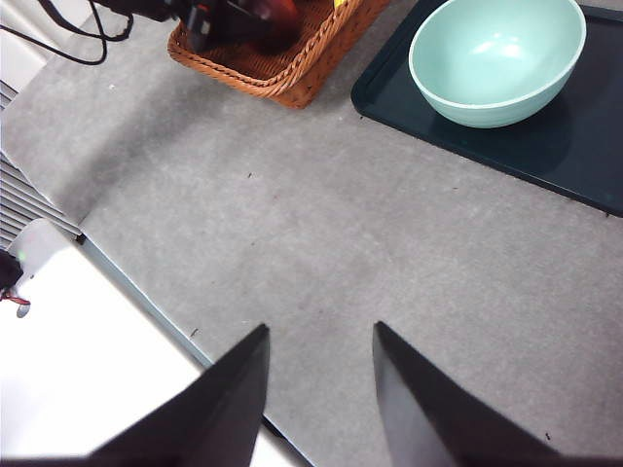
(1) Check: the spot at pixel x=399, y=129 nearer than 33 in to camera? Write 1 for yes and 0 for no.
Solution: 1
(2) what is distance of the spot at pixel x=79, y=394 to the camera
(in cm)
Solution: approx. 39.8 cm
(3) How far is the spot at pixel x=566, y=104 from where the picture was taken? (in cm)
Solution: approx. 34.0 cm
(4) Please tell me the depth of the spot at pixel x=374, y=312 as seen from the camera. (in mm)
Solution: approx. 328 mm
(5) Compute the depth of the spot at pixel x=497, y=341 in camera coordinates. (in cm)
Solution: approx. 28.9 cm
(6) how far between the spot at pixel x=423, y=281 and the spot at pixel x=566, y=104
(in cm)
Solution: approx. 17.7 cm
